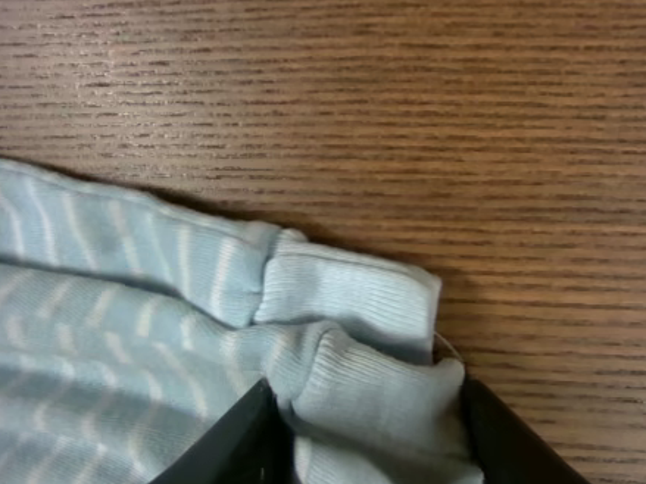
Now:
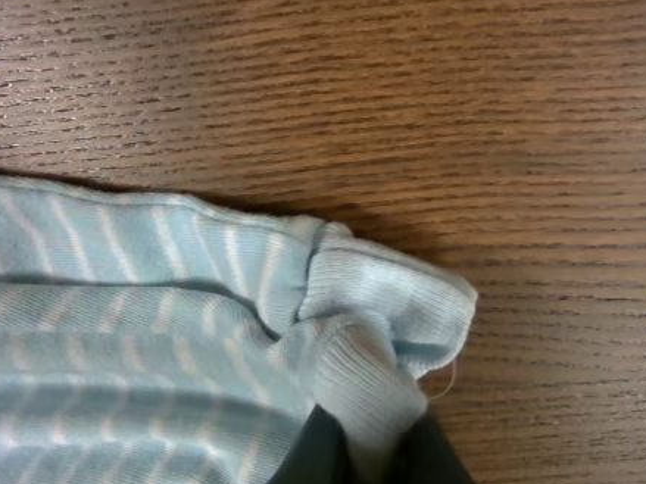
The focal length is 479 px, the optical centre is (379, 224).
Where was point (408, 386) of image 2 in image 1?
moved
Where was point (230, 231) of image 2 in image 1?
moved
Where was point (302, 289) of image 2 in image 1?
moved
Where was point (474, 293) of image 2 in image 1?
moved
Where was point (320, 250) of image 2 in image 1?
moved
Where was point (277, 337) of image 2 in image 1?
moved
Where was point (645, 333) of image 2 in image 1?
out of view
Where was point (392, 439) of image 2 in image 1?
on the gripper
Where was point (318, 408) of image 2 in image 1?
on the gripper
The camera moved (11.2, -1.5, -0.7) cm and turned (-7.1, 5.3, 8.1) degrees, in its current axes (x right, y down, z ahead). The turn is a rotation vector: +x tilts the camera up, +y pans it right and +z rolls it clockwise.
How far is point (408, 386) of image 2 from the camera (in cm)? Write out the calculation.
Match in image 1: it moved, so can't triangulate
Depth ≈ 8.0 cm
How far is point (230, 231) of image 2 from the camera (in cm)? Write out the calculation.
Match in image 1: it moved, so can't triangulate
Depth ≈ 9.6 cm
